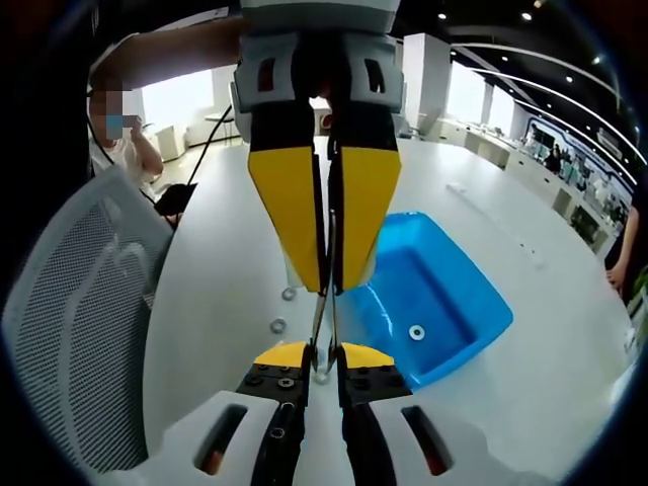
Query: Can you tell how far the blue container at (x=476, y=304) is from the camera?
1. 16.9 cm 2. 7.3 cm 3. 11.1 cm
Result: 1. 16.9 cm
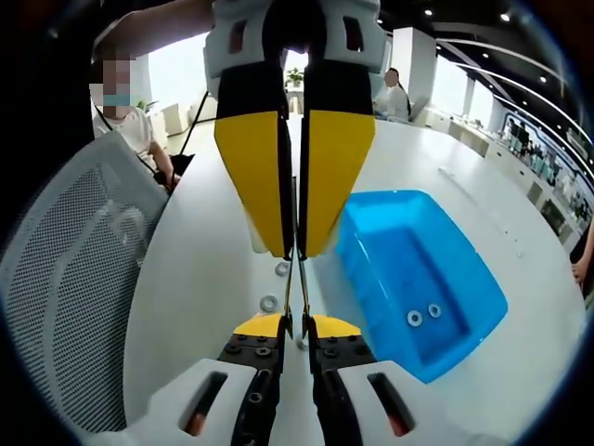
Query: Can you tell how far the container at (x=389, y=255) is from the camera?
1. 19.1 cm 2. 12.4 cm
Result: 1. 19.1 cm
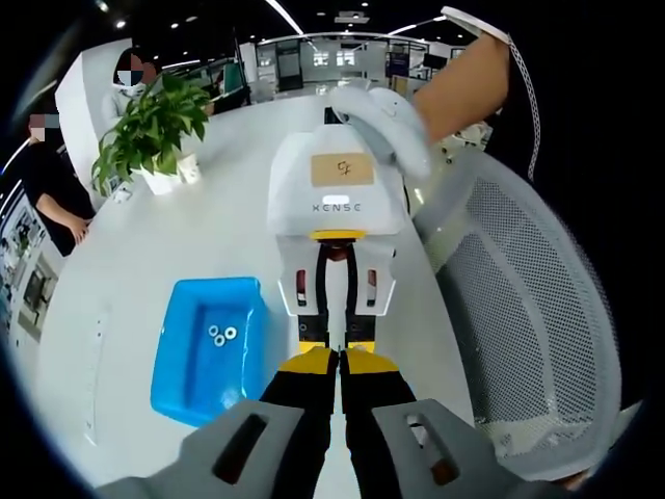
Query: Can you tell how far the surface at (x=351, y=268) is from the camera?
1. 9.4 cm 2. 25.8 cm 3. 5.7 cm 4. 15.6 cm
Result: 4. 15.6 cm
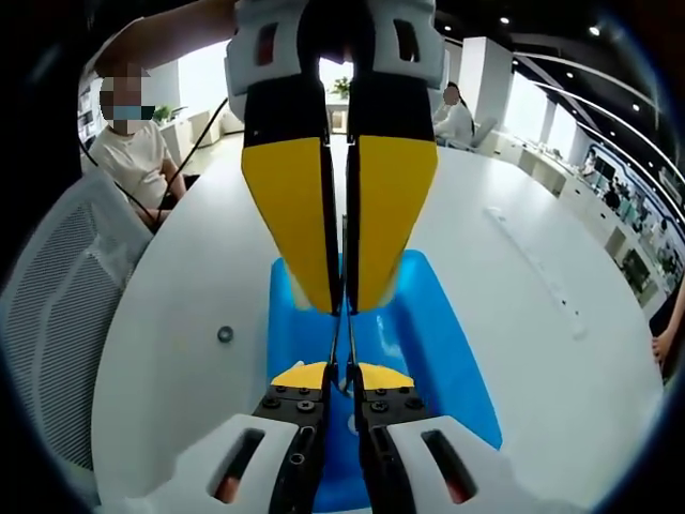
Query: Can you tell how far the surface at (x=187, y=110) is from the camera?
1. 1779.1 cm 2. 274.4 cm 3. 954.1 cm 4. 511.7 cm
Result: 2. 274.4 cm
